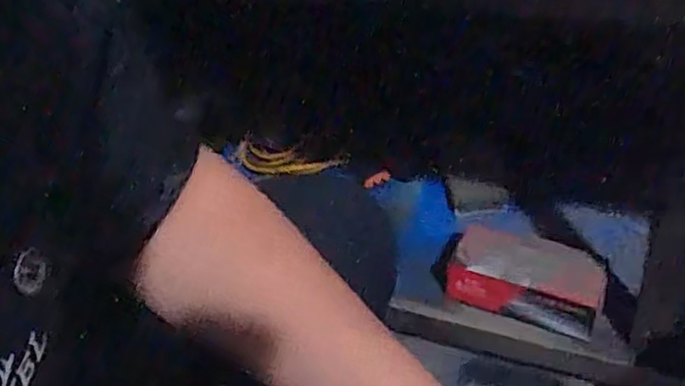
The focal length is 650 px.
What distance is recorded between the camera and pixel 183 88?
0.55 m

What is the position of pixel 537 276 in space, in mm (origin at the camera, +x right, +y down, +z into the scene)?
(216, 93, 719)

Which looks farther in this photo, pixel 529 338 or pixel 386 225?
pixel 386 225

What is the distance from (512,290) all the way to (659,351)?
6.45 inches

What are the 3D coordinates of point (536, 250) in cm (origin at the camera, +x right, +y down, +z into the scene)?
(22.3, 6.7, 74.7)

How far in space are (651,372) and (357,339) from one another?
501mm

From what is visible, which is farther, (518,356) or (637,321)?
(518,356)

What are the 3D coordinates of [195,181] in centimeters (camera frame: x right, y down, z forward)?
(-8.5, -0.7, 37.8)

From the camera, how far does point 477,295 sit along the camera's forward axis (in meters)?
0.74

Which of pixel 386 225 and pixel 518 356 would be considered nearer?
pixel 518 356

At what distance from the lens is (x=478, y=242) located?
777 millimetres

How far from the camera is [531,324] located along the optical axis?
0.73m

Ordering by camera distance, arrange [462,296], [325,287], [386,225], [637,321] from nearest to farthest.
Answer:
[325,287], [637,321], [462,296], [386,225]

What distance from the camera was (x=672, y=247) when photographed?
677mm

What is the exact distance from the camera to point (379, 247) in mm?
843

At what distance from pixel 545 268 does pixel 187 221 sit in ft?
1.54

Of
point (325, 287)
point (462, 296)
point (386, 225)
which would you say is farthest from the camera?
point (386, 225)

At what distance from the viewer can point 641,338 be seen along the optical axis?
0.69 m

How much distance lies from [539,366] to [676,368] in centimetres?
14.3

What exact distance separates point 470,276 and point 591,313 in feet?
0.43

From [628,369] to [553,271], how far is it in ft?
0.43

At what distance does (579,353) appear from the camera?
0.72m

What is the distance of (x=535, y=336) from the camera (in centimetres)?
73.3
